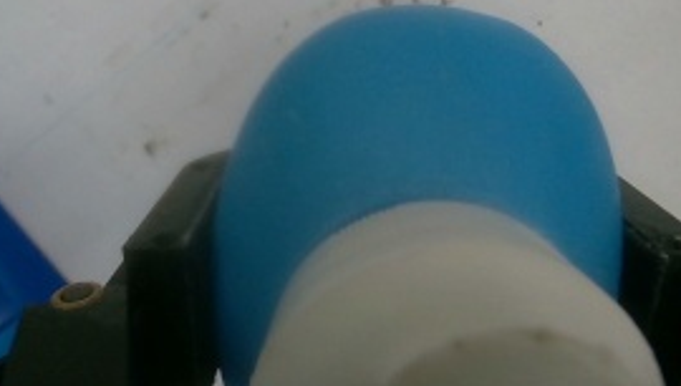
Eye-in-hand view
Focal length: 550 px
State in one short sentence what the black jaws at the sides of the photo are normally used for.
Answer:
They are normally used to grasp and hold objects.
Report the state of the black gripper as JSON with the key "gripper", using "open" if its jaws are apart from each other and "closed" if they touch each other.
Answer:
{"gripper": "open"}
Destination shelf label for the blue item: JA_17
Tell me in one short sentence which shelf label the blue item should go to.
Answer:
The blue item should go to the shelf labelled JA_17.
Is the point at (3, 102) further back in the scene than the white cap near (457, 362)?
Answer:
Yes.
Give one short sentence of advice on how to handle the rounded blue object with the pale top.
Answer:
Hold it gently by its blue sides and keep it upright.
